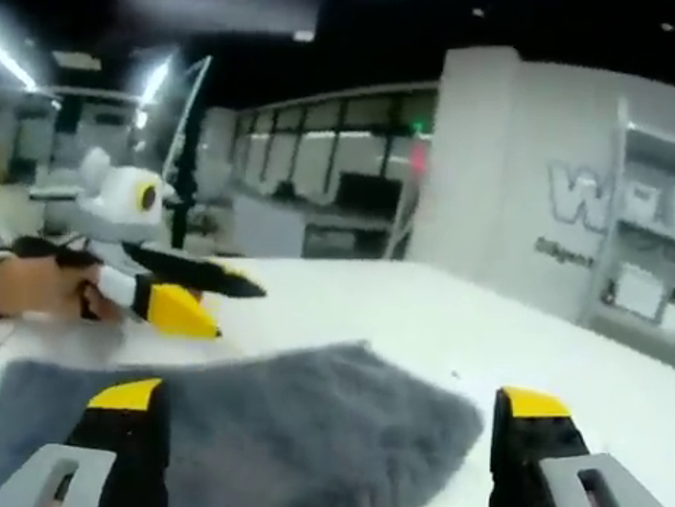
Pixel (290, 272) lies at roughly 0.64 m from the camera.
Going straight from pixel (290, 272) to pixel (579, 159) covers 2.45 m.
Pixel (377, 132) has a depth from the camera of 3.82 m.
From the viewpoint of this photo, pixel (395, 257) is 2.80 m away.
